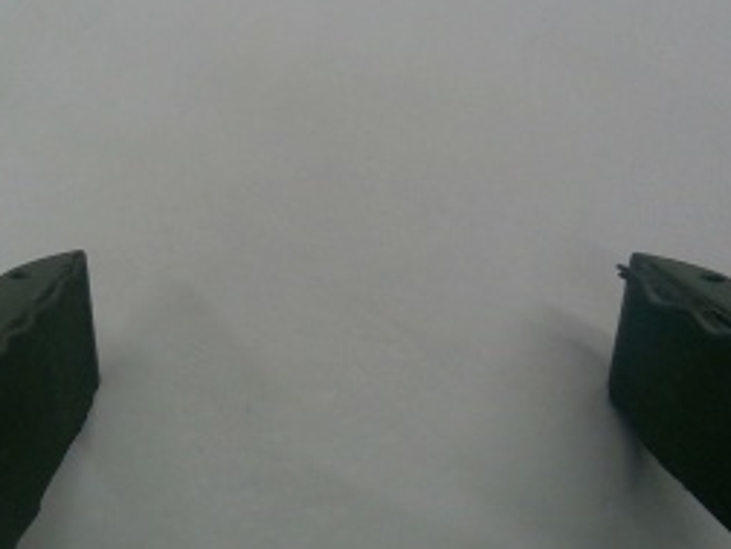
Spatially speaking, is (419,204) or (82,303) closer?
(82,303)

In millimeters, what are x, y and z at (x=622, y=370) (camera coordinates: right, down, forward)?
(38, 14, 98)

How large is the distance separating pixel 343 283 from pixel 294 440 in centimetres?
2.8

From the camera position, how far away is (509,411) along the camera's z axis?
10.3 centimetres

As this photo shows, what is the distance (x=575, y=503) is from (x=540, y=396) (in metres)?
0.016

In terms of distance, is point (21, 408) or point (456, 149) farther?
point (456, 149)

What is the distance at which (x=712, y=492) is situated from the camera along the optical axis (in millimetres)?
76

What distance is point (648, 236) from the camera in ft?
0.394

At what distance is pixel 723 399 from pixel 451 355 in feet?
0.134

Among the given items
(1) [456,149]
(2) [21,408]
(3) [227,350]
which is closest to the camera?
(2) [21,408]

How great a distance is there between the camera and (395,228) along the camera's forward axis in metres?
0.115

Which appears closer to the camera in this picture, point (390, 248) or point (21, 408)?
point (21, 408)

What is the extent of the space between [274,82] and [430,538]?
89 mm

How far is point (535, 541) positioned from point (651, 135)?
3.23 inches

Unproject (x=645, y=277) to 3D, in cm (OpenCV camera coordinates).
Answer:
(3.6, 0.0, 8.6)

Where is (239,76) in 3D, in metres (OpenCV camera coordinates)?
(-0.026, -0.041, 0.128)

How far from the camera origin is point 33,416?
69mm

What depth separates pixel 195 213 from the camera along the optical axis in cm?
11.3

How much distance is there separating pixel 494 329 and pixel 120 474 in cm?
6.4

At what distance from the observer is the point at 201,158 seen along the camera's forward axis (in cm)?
11.8

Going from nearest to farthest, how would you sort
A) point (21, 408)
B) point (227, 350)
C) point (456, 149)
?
point (21, 408) → point (227, 350) → point (456, 149)

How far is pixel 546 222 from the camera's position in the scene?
11.9 centimetres

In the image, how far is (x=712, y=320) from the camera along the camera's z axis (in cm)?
7.6
